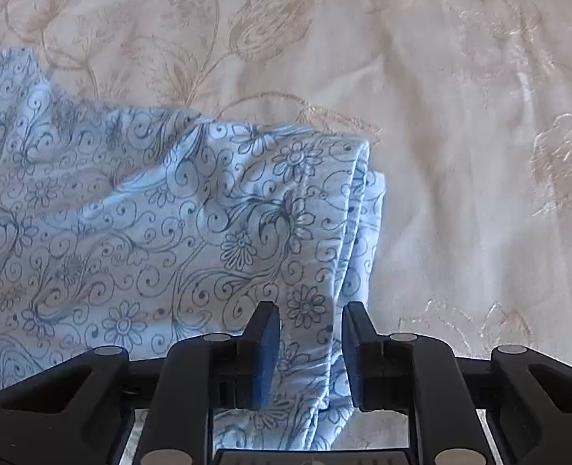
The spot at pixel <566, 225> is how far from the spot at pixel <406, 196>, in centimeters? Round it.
8 cm
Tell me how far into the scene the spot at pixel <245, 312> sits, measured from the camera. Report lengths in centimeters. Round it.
20 cm
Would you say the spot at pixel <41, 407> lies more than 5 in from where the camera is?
nope
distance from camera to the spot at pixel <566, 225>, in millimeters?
207 mm
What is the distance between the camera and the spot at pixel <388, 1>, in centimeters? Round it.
28 cm
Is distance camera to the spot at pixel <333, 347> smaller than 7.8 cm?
nope
